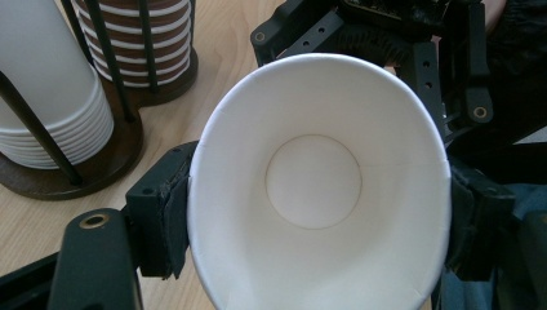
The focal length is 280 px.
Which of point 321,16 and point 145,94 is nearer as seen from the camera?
point 321,16

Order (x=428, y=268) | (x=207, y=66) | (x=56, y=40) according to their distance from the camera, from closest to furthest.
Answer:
1. (x=428, y=268)
2. (x=56, y=40)
3. (x=207, y=66)

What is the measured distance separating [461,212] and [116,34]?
24.0 cm

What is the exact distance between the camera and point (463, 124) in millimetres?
121

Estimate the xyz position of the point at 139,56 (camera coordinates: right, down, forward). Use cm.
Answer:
(-10.8, -8.0, 22.6)

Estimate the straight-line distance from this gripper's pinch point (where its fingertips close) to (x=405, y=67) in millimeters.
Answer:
77

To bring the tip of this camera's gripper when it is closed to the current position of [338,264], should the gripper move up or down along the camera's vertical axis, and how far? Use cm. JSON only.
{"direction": "down", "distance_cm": 3.4}

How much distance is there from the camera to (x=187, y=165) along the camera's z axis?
0.268ft

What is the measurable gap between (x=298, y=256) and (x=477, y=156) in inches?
14.30

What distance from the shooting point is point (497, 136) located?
1.158ft

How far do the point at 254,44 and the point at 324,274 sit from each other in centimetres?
11.2

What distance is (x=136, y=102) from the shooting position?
0.251m

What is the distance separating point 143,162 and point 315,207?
173 millimetres

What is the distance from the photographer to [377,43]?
0.471ft

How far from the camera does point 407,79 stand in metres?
0.138

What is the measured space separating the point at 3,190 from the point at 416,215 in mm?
260

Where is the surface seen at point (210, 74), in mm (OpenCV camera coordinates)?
(-68, -87, 303)

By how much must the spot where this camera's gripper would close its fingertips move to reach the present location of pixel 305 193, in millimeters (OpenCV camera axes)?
(3, 14, 3)

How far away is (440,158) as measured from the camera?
7.5 cm

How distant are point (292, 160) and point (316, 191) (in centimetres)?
1.6

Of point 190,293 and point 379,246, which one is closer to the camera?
point 379,246

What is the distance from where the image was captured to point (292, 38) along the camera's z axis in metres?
0.149

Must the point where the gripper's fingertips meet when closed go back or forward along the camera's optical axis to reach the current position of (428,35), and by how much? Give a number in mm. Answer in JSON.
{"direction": "forward", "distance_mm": 24}

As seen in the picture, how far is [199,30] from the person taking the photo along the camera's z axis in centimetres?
33.6

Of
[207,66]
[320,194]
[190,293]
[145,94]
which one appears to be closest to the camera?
[320,194]

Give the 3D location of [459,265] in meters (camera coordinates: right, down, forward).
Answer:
(0.047, 0.028, 0.070)

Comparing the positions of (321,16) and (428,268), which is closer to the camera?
(428,268)
